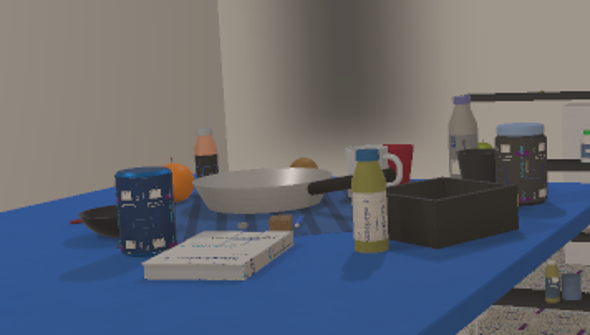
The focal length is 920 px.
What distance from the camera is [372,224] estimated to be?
114.7 centimetres

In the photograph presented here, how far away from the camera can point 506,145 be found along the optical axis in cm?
140.2

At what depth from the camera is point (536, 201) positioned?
140.3 cm

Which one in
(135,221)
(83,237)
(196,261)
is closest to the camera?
(196,261)

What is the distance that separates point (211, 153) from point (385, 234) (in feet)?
2.11

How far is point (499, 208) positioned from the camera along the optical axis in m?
1.21

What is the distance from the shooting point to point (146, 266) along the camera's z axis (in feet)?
3.58

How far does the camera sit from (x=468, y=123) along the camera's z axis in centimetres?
158.2

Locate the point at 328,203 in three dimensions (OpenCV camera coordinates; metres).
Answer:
(0.058, 0.060, 1.541)

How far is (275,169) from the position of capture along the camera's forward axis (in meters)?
1.69

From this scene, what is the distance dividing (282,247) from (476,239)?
0.830 ft

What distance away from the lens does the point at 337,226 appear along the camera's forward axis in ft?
4.38

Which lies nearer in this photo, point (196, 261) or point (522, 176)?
point (196, 261)

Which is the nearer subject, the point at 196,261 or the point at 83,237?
the point at 196,261

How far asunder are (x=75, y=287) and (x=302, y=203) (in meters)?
0.51

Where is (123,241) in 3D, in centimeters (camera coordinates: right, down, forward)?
(-22.4, 9.7, 121.9)

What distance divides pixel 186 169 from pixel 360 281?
2.238 feet
